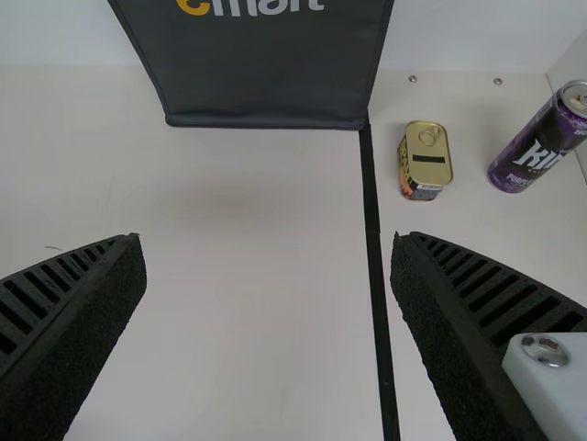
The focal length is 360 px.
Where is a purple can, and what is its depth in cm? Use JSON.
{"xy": [540, 142], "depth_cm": 41.2}
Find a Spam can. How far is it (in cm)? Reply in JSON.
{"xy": [425, 162], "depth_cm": 46.7}
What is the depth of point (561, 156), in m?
0.416
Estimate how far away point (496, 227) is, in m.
0.482
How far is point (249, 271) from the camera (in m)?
0.450
